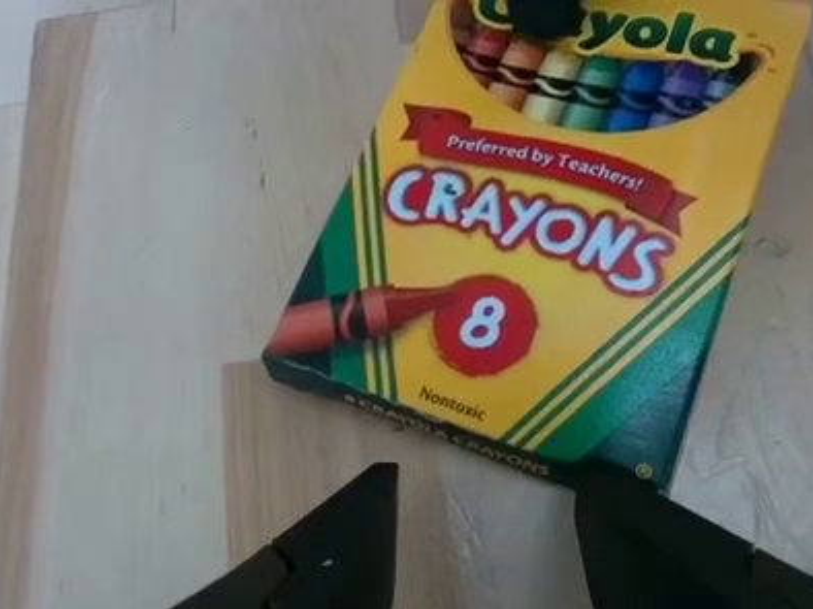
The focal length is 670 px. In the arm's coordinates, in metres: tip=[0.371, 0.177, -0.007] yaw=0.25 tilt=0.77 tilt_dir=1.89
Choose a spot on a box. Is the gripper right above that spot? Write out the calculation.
Box: at (539, 228)
Spot straight below the gripper: (490, 499)
Offset right in the picture: about 0.009 m
Offset up in the picture: about 0.045 m
Picture right, in the arm's axes = (cos(yaw), sin(yaw)) = (cos(0.25), sin(0.25)) = (0.969, 0.247)
Picture up, in the arm's axes = (-sin(yaw), cos(yaw)) = (-0.247, 0.969)
Move = offset right * picture right + offset up * picture up = 0.009 * (0.969, 0.247) + 0.045 * (-0.247, 0.969) = (-0.002, 0.046) m
Goal = tip + move = (0.371, 0.177) + (-0.002, 0.046) = (0.369, 0.223) m
Length of the move = sqrt((-0.002)^2 + 0.046^2) = 0.046 m
Lined up (within 0.02 m)? 0.046 >= 0.02, so no
